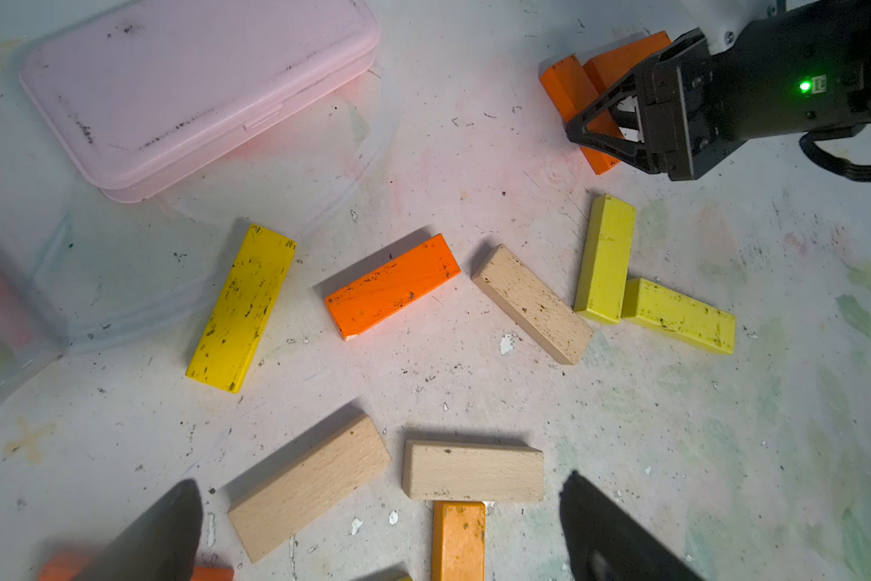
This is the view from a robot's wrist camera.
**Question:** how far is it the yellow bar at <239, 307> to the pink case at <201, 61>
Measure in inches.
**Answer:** 5.3 inches

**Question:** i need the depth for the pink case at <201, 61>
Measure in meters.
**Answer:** 0.215 meters

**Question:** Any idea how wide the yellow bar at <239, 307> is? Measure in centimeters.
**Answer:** 3.0 centimeters

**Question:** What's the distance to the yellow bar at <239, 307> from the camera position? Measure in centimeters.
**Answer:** 21.4 centimeters

